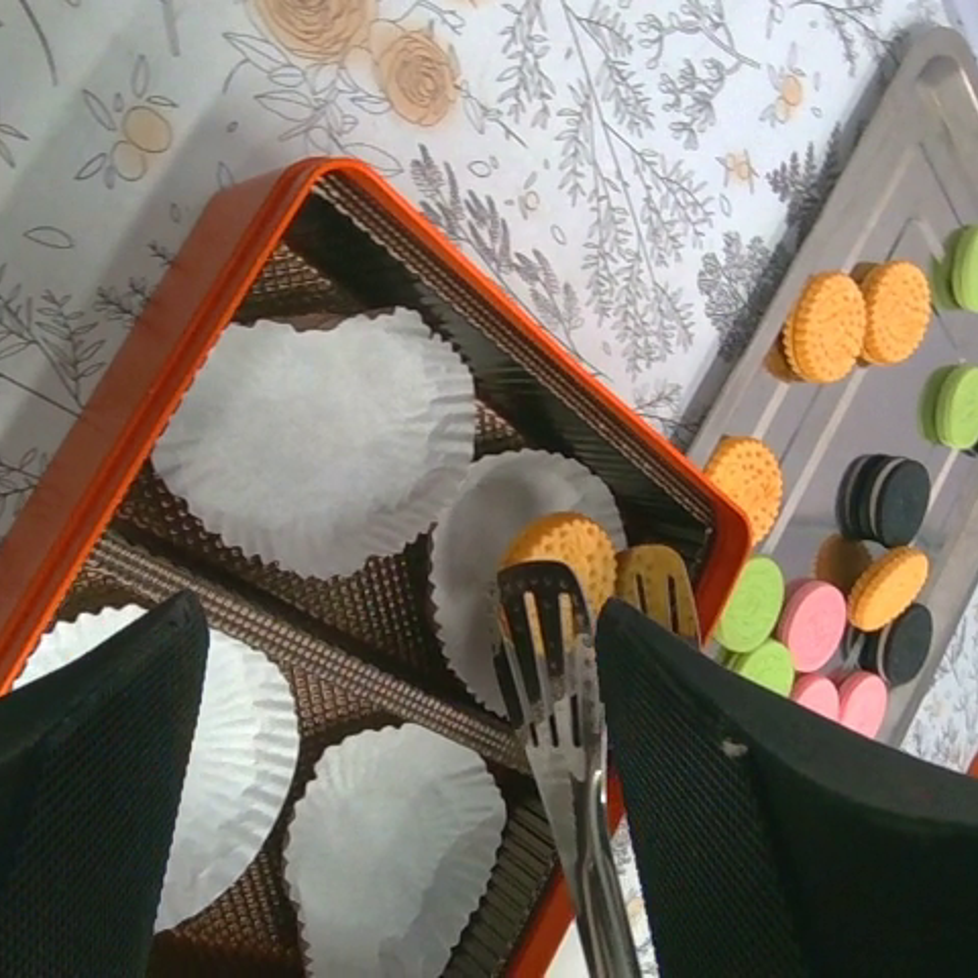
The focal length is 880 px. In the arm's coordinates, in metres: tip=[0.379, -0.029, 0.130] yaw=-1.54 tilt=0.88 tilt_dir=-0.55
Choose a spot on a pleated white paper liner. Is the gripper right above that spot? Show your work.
Pleated white paper liner: pixel (312, 453)
Going straight down, the gripper lands at: (191, 509)
Gap right in the picture ≈ 0.041 m
Gap up in the picture ≈ 0.012 m
Picture right, in the arm's axes = (cos(yaw), sin(yaw)) = (cos(-1.54), sin(-1.54)) = (0.031, -1.000)
Picture up, in the arm's axes = (-sin(yaw), cos(yaw)) = (1.000, 0.031)
Move = gap right × picture right + gap up × picture up = 0.041 × (0.031, -1.000) + 0.012 × (1.000, 0.031) = (0.013, -0.041) m
Goal = tip + move = (0.379, -0.029) + (0.013, -0.041) = (0.392, -0.070) m
Distance to move = √(0.013² + (-0.041)²) = 0.043 m
Lined up (within 0.02 m)? 0.043 ≥ 0.02, so no
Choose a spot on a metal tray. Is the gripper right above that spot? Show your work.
Metal tray: pixel (930, 182)
Going straight down, the gripper lands at: (191, 509)
Gap right in the picture ≈ 0.368 m
Gap up in the picture ≈ 0.122 m
Picture right, in the arm's axes = (cos(yaw), sin(yaw)) = (cos(-1.54), sin(-1.54)) = (0.031, -1.000)
Picture up, in the arm's axes = (-sin(yaw), cos(yaw)) = (1.000, 0.031)
Move = gap right × picture right + gap up × picture up = 0.368 × (0.031, -1.000) + 0.122 × (1.000, 0.031) = (0.133, -0.364) m
Goal = tip + move = (0.379, -0.029) + (0.133, -0.364) = (0.512, -0.393) m
Distance to move = √(0.133² + (-0.364)²) = 0.388 m
Lined up (within 0.02 m)? 0.388 ≥ 0.02, so no
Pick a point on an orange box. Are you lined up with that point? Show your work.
Orange box: pixel (312, 243)
Going straight down, the gripper lands at: (191, 509)
Gap right in the picture ≈ 0.036 m
Gap up in the picture ≈ 0.072 m
Picture right, in the arm's axes = (cos(yaw), sin(yaw)) = (cos(-1.54), sin(-1.54)) = (0.031, -1.000)
Picture up, in the arm's axes = (-sin(yaw), cos(yaw)) = (1.000, 0.031)
Move = gap right × picture right + gap up × picture up = 0.036 × (0.031, -1.000) + 0.072 × (1.000, 0.031) = (0.073, -0.034) m
Goal = tip + move = (0.379, -0.029) + (0.073, -0.034) = (0.452, -0.063) m
Distance to move = √(0.073² + (-0.034)²) = 0.081 m
Lined up (within 0.02 m)? 0.081 ≥ 0.02, so no
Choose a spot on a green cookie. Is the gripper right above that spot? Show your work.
Green cookie: pixel (756, 600)
Going straight down, the gripper lands at: (191, 509)
Gap right in the picture ≈ 0.257 m
Gap up in the picture ≈ -0.068 m
Picture right, in the arm's axes = (cos(yaw), sin(yaw)) = (cos(-1.54), sin(-1.54)) = (0.031, -1.000)
Picture up, in the arm's axes = (-sin(yaw), cos(yaw)) = (1.000, 0.031)
Move = gap right × picture right + gap up × picture up = 0.257 × (0.031, -1.000) + (-0.068) × (1.000, 0.031) = (-0.060, -0.259) m
Goal = tip + move = (0.379, -0.029) + (-0.060, -0.259) = (0.319, -0.288) m
Distance to move = √((-0.060)² + (-0.259)²) = 0.266 m
Lined up (within 0.02 m)? 0.266 ≥ 0.02, so no
